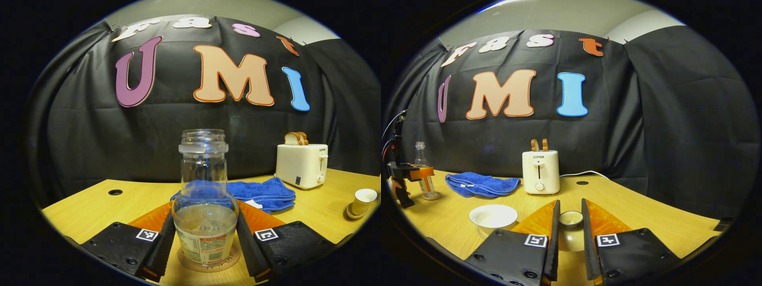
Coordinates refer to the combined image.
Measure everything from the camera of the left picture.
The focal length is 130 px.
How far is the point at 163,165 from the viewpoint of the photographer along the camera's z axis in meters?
0.458

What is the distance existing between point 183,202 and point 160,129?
37.9 cm

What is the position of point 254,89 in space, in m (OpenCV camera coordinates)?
(0.244, -0.242, 0.408)

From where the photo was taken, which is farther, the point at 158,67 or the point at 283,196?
the point at 158,67

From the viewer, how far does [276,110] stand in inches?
16.62

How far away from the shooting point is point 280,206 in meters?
0.192

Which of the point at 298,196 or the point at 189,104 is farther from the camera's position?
the point at 189,104

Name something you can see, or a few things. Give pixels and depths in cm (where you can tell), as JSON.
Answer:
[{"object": "folded blue towel", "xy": [266, 192], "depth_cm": 25.7}, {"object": "teacup", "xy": [364, 199]}, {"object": "round coaster", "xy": [230, 262]}]

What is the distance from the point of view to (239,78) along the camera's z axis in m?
0.405

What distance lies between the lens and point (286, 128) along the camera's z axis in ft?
1.407

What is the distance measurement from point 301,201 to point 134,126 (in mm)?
607

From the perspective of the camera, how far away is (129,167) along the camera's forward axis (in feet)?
1.538

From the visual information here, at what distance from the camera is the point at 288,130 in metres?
0.430

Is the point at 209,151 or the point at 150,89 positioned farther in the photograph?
the point at 150,89

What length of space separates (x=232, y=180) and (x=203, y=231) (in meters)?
0.422

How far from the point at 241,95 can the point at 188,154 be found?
424 mm

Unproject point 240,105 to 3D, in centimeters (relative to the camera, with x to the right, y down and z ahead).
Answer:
(17.9, -16.0, 42.2)

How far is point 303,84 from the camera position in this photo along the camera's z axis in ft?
1.367
